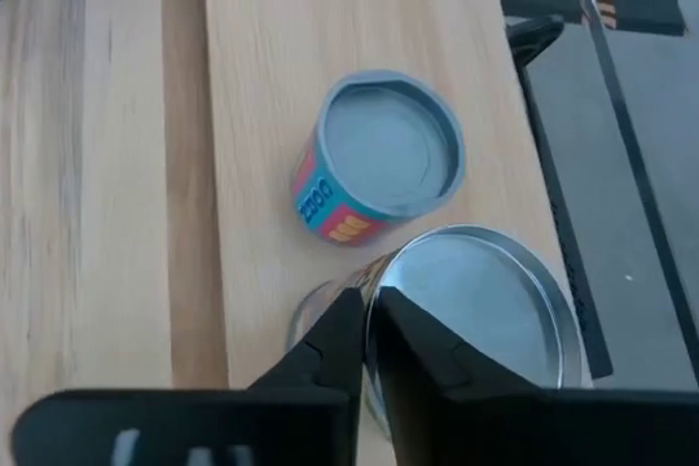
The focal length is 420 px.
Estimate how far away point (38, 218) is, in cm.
21.2
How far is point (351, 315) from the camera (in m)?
0.086
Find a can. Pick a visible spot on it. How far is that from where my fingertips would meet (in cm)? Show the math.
Where the fingertips would meet: pixel (369, 308), depth ≈ 10.9 cm
Can: pixel (379, 174), depth ≈ 16.0 cm
Ahead = object depth - fingertip depth = 16.0 - 10.9 = 5.1 cm
Right of the fingertips ≈ 0.9 cm
Down from the fingertips ≈ -4.2 cm
Straight-line distance = sqrt(ahead^2 + right^2 + down^2) = sqrt(5.1^2 + 0.9^2 + (-4.2)^2) = 6.7 cm
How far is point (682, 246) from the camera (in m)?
1.485
